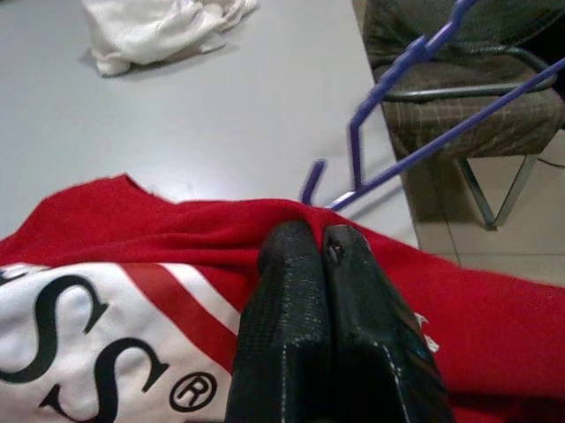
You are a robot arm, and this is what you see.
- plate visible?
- Nope.
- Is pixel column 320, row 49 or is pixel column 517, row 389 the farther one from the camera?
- Pixel column 320, row 49.
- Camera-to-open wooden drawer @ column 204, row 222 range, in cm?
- Not in this picture.
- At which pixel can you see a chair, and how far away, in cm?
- column 459, row 115, 76.0 cm
